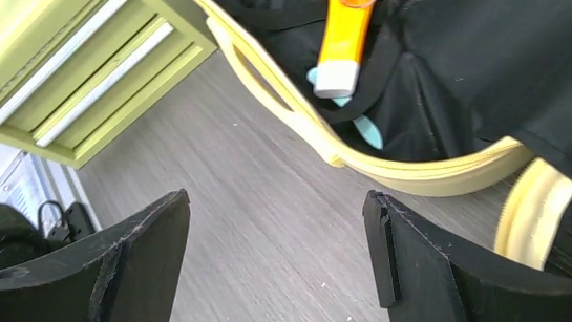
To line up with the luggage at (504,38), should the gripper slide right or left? right
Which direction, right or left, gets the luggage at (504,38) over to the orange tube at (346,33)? left
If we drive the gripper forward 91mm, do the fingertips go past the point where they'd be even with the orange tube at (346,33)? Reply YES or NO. NO
